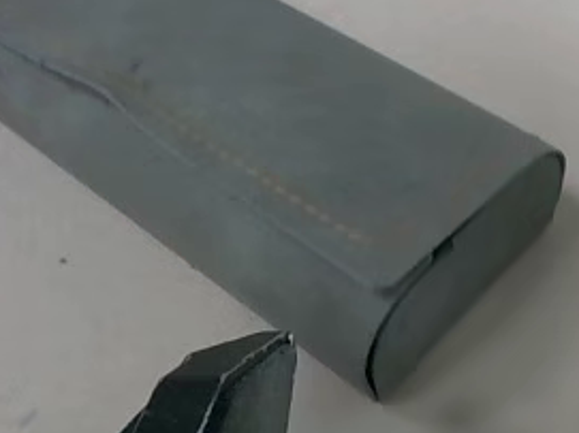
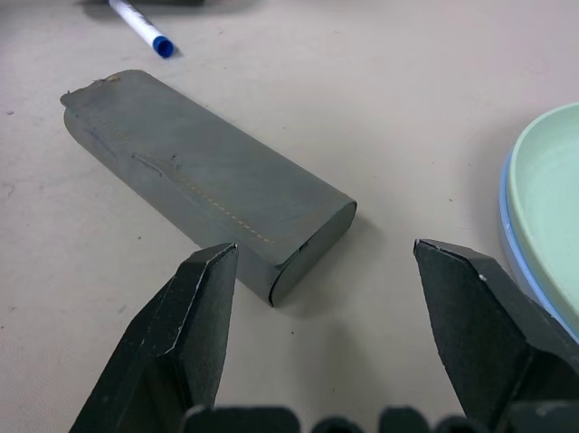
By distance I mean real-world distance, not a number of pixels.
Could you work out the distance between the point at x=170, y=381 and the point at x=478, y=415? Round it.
about 6 cm
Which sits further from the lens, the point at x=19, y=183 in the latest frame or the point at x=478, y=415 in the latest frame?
the point at x=19, y=183 in the latest frame
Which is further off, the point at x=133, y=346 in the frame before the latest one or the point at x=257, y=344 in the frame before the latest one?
the point at x=133, y=346 in the frame before the latest one
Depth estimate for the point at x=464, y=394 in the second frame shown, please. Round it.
about 7 cm
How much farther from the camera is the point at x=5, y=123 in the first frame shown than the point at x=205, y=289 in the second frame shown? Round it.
8 cm
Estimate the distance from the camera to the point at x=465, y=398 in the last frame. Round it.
about 7 cm
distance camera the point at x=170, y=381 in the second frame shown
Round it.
about 6 cm
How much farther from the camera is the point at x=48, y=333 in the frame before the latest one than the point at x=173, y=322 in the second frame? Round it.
6 cm
